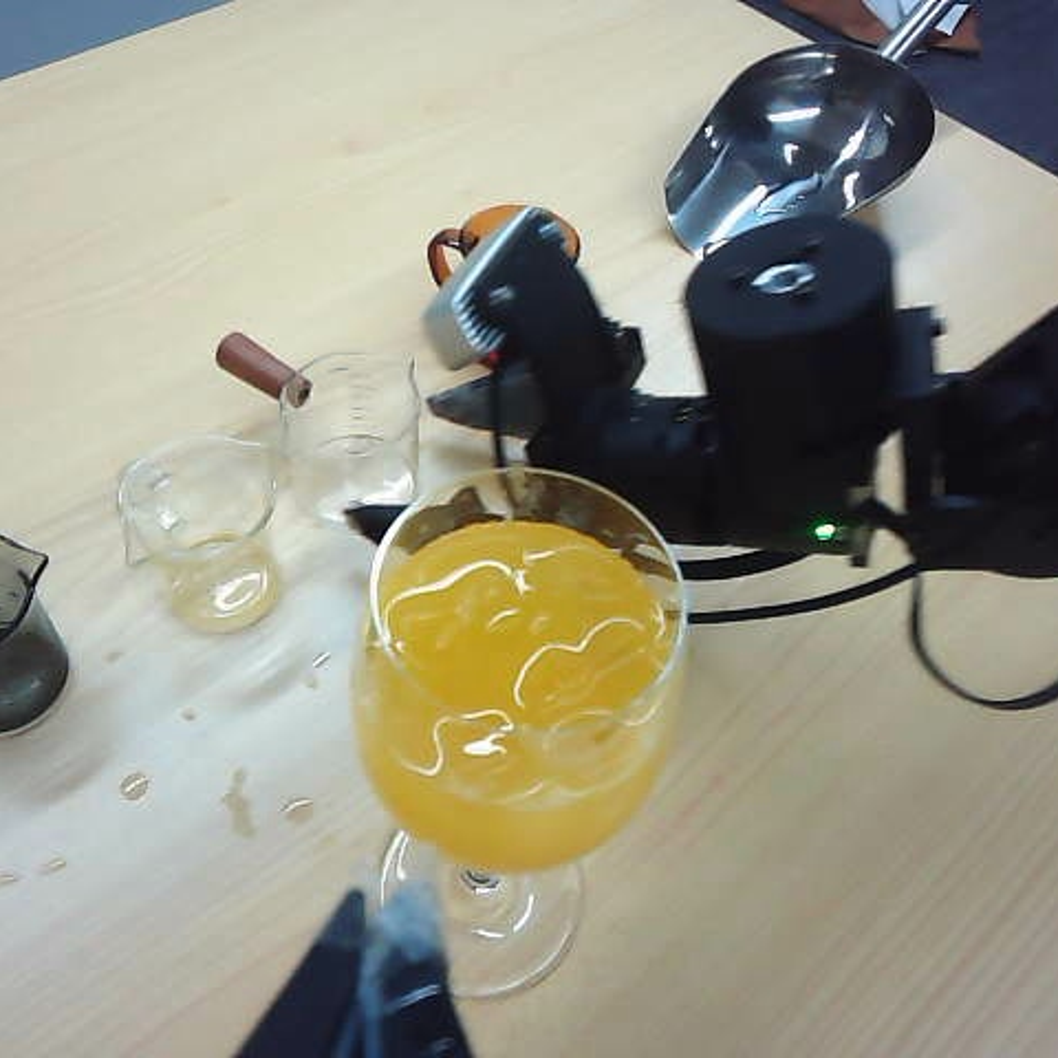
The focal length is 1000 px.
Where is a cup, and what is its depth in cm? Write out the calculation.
Location: (197, 497)
Opposite edges: (125, 535), (263, 532)
Apparent span = √((263 - 125)² + (535 - 532)²) = 138 px
Real span ≈ 6.2 cm
Distance from the camera = focal length × real span / apparent span = 1000 × 6.2 / 138 = 44.9 cm
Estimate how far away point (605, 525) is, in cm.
25.0
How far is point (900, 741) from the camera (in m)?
0.406
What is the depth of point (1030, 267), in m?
0.589
